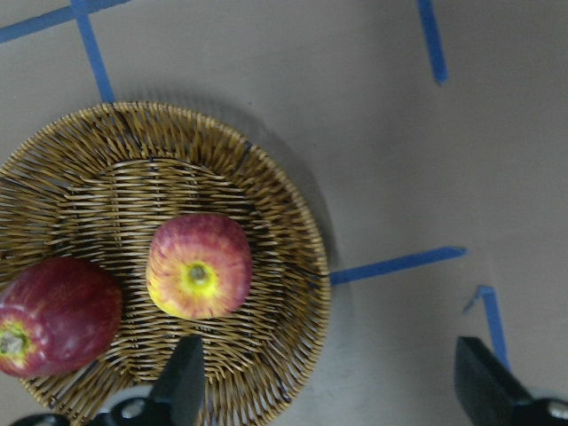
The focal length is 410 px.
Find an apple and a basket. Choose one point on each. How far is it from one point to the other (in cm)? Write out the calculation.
Apple: pixel (200, 261), depth ~ 24.4 cm
Basket: pixel (90, 186), depth ~ 30.9 cm
Difference in the image plane ~ 10.8 cm
Depth difference = 30.9 - 24.4 = 6.5 cm
Straight-line distance = sqrt(difference in the image plane**2 + depth difference**2) = sqrt(10.8**2 + 6.5**2) = 12.6 cm
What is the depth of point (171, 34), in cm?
29.3
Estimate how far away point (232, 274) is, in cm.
24.7
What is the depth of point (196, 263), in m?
0.244
